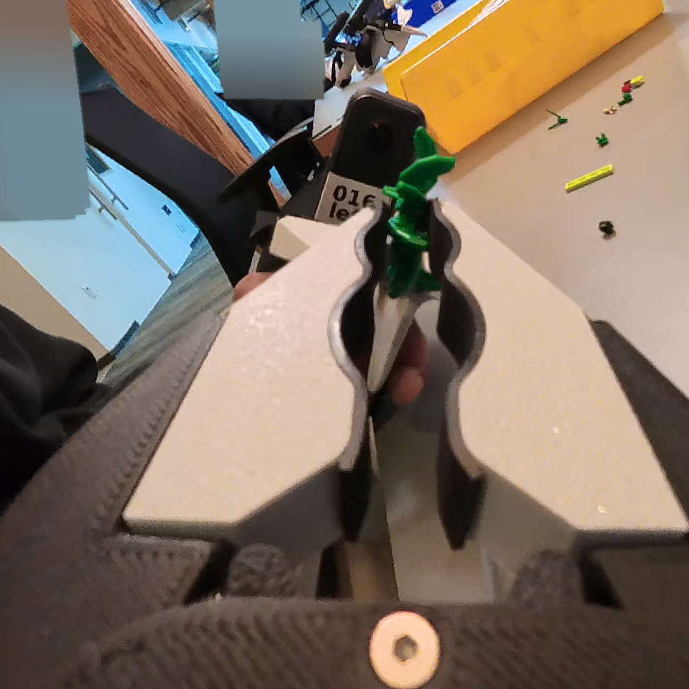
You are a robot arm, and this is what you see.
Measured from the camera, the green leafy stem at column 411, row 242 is 0.14 m away.
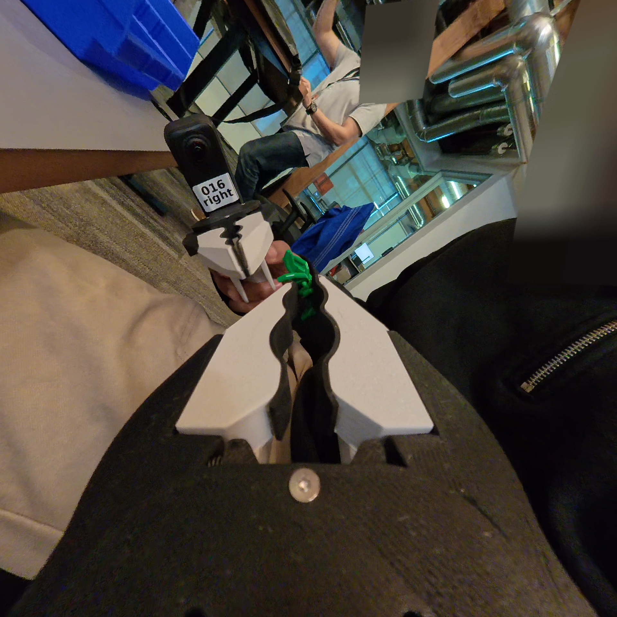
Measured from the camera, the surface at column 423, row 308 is 0.27 m away.
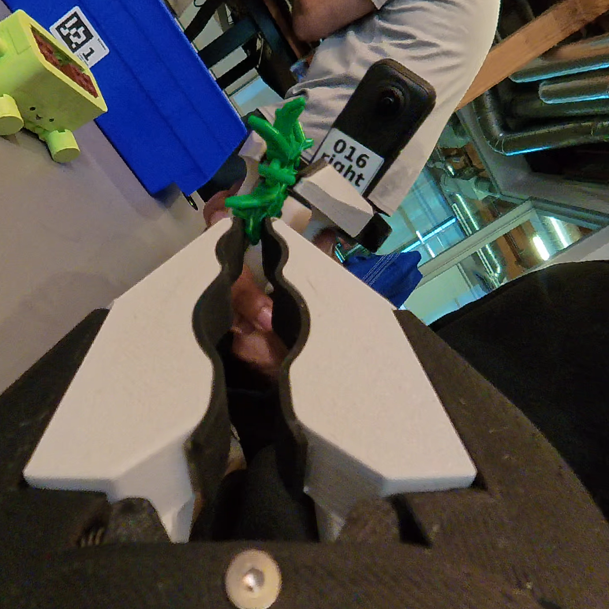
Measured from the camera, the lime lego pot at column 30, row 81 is 0.20 m away.
